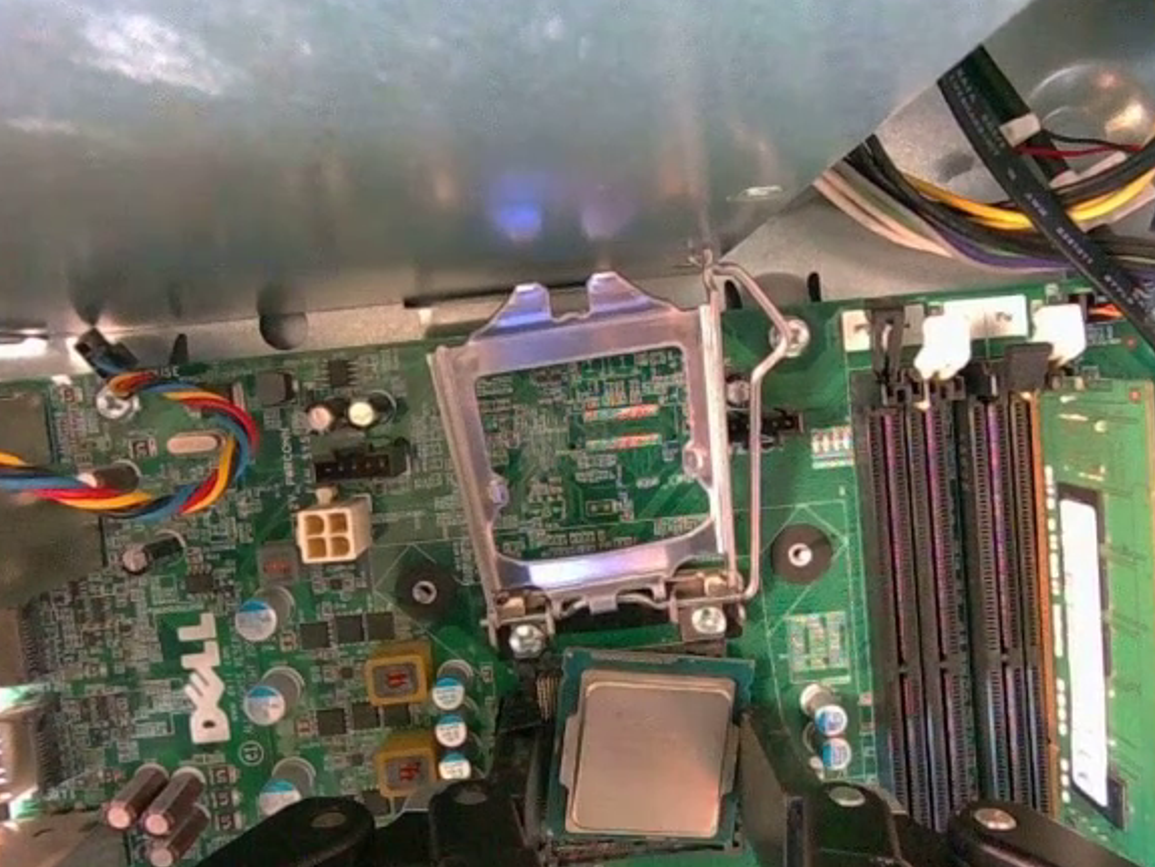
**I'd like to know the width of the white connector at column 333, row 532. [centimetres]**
Somewhere near 1.4 centimetres.

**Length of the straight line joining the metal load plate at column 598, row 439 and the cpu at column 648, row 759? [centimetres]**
6.2 centimetres

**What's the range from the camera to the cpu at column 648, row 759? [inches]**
5.9 inches from the camera.

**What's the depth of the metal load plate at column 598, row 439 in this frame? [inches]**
6.3 inches, roughly.

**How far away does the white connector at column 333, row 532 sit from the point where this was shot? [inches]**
It's roughly 5.8 inches from the lens.

